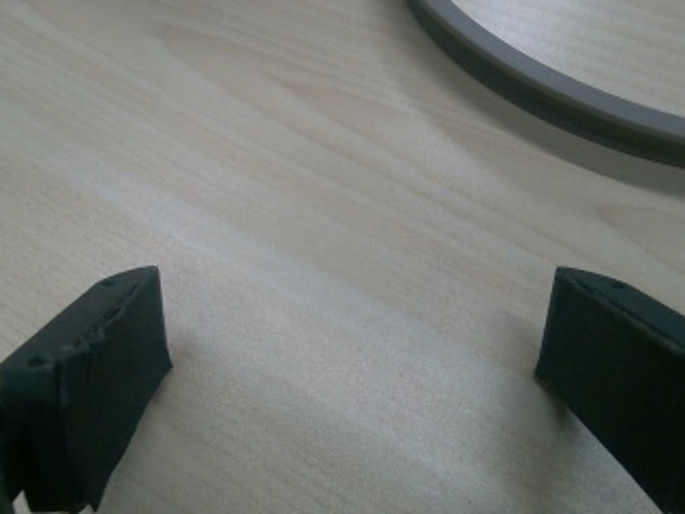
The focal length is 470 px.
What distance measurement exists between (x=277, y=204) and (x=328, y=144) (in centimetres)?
2.5

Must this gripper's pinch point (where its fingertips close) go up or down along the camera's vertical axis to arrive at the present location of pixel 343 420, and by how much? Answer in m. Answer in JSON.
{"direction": "down", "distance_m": 0.027}

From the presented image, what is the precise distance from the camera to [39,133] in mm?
128

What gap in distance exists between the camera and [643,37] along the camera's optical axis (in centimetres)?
16.2

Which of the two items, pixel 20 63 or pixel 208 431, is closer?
pixel 208 431

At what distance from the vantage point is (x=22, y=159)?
0.123 meters

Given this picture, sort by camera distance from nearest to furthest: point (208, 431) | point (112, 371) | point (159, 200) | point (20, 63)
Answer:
point (112, 371) → point (208, 431) → point (159, 200) → point (20, 63)

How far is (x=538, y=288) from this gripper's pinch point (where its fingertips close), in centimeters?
4.5

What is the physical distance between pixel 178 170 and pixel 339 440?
81 millimetres

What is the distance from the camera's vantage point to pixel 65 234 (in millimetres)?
113

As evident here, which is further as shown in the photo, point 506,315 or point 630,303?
point 506,315

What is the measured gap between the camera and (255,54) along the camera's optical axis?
0.148m

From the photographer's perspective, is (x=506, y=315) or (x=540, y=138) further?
(x=540, y=138)

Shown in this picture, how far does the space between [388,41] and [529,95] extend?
0.048 metres

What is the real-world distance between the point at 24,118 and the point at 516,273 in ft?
0.472

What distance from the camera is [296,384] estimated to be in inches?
3.89

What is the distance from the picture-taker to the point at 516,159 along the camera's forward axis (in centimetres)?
13.3

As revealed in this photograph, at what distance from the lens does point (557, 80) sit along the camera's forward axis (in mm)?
130

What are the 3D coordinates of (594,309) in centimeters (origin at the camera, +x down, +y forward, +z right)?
(0.8, 7.6, 3.9)

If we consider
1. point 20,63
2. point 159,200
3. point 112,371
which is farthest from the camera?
point 20,63

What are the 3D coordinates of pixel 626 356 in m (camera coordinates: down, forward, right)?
(0.014, 0.070, 0.041)

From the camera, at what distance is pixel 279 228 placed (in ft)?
0.385

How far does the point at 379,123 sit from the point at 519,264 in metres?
0.056

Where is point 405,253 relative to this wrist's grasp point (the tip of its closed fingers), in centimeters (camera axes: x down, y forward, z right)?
(-0.7, 0.3, 1.5)

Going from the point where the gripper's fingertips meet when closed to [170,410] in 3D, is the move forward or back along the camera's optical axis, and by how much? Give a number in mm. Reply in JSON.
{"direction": "back", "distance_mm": 18}

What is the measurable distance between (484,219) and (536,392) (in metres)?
0.044

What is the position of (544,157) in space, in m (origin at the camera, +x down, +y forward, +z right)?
(-0.028, 0.133, 0.056)
